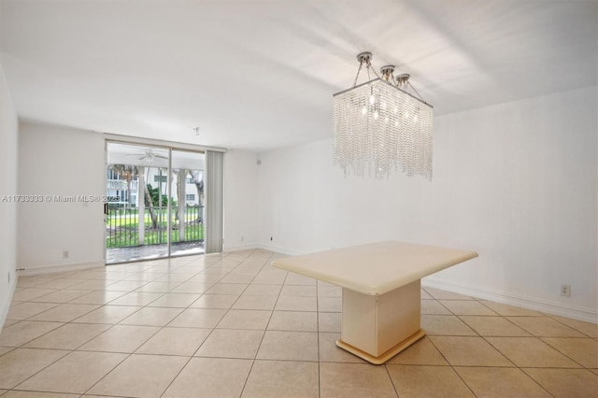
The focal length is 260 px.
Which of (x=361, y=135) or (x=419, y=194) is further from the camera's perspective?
(x=419, y=194)

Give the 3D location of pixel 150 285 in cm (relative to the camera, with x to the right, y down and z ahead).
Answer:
(-203, 118, 360)

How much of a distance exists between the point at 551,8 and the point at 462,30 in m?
0.45

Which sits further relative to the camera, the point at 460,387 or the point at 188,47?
the point at 188,47

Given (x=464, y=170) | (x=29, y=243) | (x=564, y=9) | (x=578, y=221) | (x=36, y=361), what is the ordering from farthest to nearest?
(x=29, y=243) → (x=464, y=170) → (x=578, y=221) → (x=36, y=361) → (x=564, y=9)

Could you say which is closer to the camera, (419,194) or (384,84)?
(384,84)

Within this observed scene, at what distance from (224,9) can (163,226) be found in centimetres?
668

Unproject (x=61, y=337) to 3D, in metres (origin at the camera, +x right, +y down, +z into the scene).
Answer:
(-2.01, 1.17, 2.22)

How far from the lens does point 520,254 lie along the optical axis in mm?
2896

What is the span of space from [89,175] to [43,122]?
3.06 ft

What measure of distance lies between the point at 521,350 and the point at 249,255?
4.47 meters

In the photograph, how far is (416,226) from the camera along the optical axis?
12.1 feet

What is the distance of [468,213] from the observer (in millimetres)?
3252

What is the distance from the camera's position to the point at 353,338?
6.69 feet

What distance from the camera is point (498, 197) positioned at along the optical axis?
3045 millimetres

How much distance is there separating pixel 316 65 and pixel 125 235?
6608 millimetres

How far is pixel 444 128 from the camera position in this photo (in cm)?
349

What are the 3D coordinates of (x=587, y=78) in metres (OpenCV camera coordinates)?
(2.62, -1.10, 2.38)

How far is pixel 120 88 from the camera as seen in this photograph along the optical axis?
2.67 meters

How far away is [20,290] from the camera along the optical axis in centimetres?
334

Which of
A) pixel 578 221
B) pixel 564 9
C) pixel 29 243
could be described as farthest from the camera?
pixel 29 243

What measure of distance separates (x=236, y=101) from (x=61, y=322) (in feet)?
9.25

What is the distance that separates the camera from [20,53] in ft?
6.76
